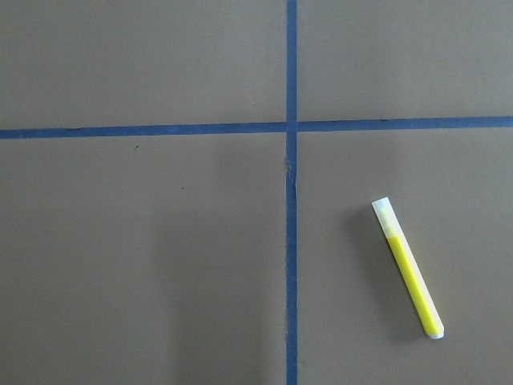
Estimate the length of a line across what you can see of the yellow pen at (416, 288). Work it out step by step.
Physical size ~ 13.4 cm
Endpoints: (378, 200), (438, 338)
Apparent size = sqrt((438 - 378)**2 + (338 - 200)**2) = 150 px
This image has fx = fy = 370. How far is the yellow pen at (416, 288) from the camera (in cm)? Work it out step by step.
Depth = focal length * physical size / apparent size = 370 * 13.4 / 150 = 33.1 cm
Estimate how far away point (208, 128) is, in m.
0.373
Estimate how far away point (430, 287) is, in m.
0.343
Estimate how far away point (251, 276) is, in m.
0.359
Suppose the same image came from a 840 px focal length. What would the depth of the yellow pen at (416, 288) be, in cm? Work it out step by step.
Depth = focal length * physical size / apparent size = 840 * 13.4 / 150 = 75.0 cm
